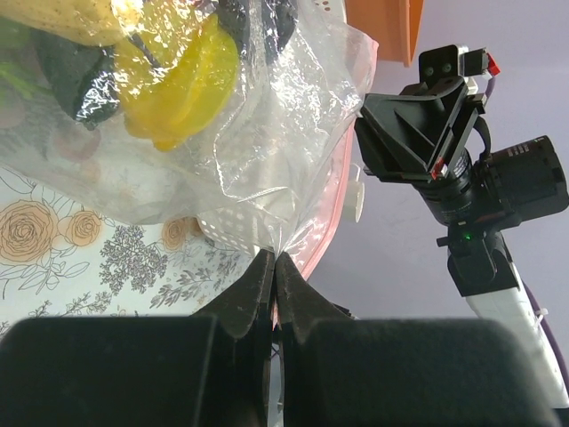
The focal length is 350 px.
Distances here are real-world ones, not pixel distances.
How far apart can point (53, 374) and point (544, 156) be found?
381 mm

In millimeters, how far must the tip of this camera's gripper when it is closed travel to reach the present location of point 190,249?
247

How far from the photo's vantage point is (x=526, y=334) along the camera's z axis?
0.385 meters

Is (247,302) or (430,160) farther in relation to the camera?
(430,160)

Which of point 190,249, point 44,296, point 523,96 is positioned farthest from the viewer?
point 523,96

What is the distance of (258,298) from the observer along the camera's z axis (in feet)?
0.297

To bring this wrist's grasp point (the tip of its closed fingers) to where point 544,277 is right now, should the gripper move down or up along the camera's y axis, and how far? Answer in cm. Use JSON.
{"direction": "down", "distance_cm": 10.4}

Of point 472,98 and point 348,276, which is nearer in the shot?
point 472,98

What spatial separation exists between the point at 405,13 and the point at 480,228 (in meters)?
0.303

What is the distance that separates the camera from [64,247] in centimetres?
23.7

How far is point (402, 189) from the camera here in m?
0.777

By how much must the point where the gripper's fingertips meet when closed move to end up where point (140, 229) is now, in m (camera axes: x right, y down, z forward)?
(-0.118, -0.007, 0.152)

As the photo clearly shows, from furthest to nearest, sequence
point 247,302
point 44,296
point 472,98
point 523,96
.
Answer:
point 523,96 > point 472,98 > point 44,296 > point 247,302

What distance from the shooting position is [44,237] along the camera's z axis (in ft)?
0.730

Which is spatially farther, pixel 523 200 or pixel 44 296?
pixel 523 200

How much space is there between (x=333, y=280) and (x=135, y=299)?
0.596 meters

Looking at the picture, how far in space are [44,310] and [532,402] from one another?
0.272 metres

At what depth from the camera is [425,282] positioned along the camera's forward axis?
0.766 metres

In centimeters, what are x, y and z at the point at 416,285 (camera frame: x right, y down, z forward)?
(30.9, 15.2, 77.3)

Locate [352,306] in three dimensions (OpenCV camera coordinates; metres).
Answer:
(0.178, 0.212, 0.825)

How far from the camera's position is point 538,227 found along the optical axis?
2.264ft

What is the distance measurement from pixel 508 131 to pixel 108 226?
762mm

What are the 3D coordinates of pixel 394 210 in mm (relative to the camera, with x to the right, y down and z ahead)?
(263, -14, 784)

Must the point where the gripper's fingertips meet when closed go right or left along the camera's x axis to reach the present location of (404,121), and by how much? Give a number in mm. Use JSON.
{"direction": "right", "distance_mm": 102}

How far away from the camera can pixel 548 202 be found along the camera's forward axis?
315 millimetres

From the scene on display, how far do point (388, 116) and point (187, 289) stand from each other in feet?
0.888

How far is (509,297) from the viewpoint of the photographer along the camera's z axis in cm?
36.6
